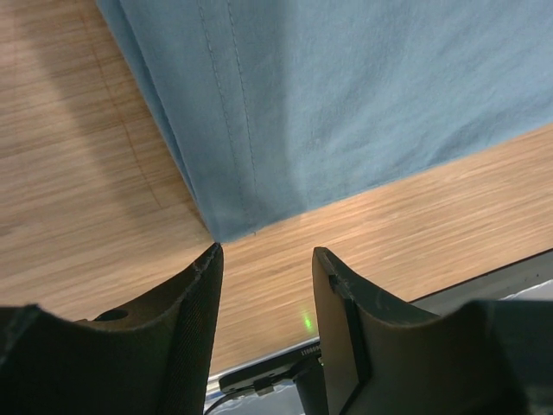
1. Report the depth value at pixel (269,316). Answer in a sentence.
Pixel (269,316) lies at roughly 24.2 centimeters from the camera.
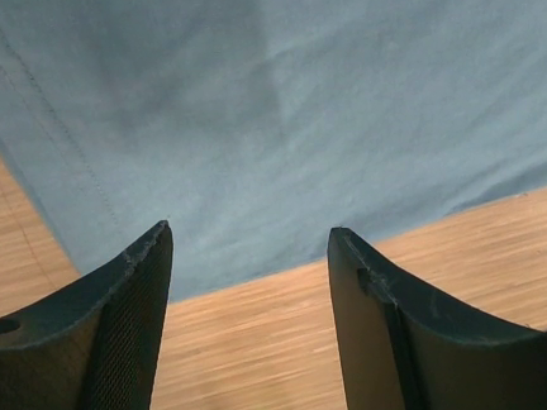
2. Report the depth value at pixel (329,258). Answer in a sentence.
Pixel (329,258) lies at roughly 14.7 centimeters from the camera.
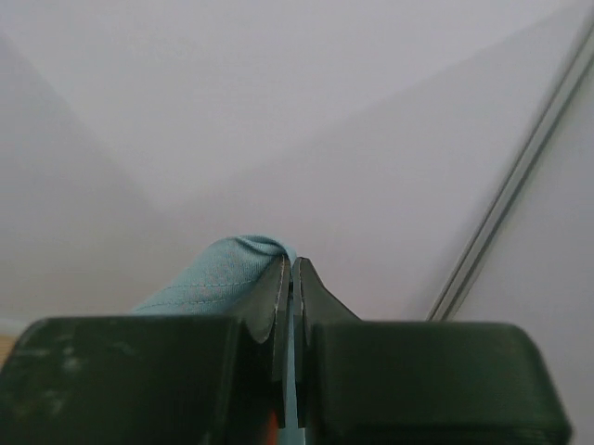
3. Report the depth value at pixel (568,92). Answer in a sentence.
Pixel (568,92) lies at roughly 50.5 centimeters from the camera.
